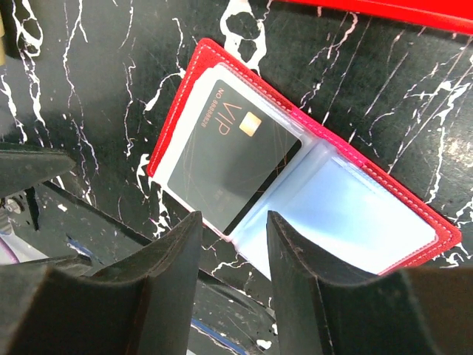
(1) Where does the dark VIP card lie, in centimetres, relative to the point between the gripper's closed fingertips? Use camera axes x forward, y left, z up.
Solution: (0.9, -0.2, 3.6)
